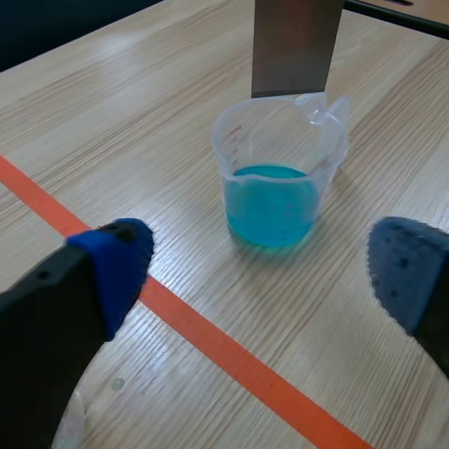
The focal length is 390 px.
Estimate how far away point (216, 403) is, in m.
0.235
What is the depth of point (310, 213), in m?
0.290
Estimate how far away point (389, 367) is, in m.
0.249
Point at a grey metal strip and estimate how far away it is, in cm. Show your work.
Pixel: (296, 33)
Opposite edges: (254, 33), (335, 37)
Size in the image = sqrt((335 - 254)^2 + (37 - 33)^2) = 81 px
Real size ≈ 4.3 cm
Depth = focal length * real size / size in the image = 390 * 4.3 / 81 = 20.7 cm
